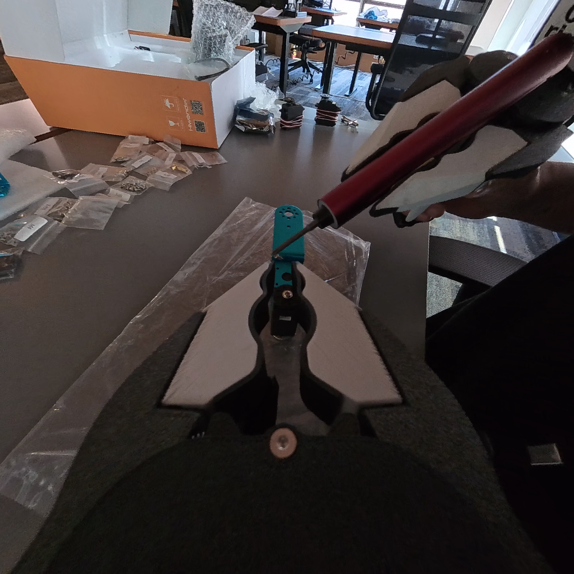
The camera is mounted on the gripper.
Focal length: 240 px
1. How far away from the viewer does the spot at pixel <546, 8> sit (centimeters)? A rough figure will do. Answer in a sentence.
Seen from the camera, the spot at pixel <546, 8> lies at a depth of 297 centimeters.
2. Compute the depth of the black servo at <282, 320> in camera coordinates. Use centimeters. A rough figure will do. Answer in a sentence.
The distance from the camera to the black servo at <282, 320> is 17 centimeters.
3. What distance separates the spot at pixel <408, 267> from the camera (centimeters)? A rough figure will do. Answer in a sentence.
The depth of the spot at pixel <408, 267> is 27 centimeters.
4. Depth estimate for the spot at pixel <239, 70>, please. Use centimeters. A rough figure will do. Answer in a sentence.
The z-distance from the camera to the spot at pixel <239, 70> is 45 centimeters.
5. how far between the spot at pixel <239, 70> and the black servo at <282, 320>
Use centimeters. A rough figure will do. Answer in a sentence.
Measured point to point, the spot at pixel <239, 70> and the black servo at <282, 320> are 52 centimeters apart.
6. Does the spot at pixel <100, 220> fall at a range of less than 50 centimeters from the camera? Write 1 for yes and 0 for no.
1
